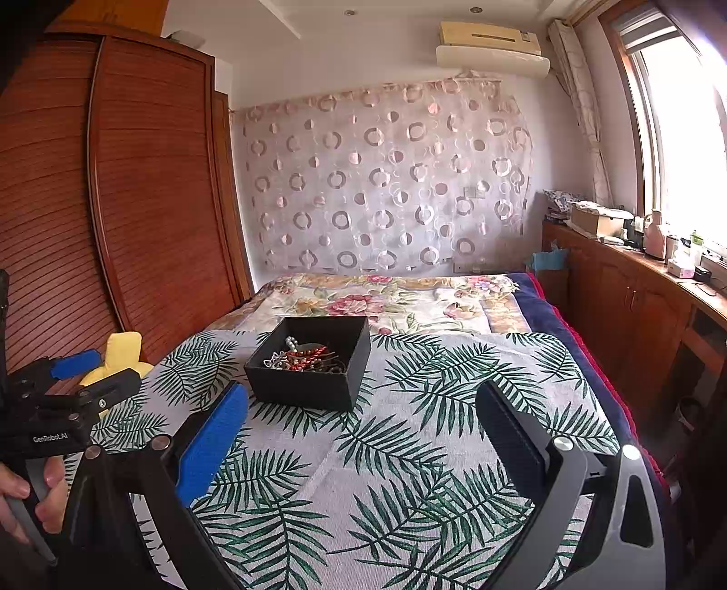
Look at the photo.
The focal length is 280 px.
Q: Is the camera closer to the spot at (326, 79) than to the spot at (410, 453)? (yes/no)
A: No.
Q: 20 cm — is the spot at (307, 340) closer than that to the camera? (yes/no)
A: No.
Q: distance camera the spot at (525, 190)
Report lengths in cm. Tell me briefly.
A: The camera is 174.0 cm from the spot at (525, 190).
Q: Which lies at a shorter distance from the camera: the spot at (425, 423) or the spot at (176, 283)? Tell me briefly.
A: Going with the spot at (425, 423).
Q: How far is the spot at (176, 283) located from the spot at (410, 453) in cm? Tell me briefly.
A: Approximately 115.4 cm.
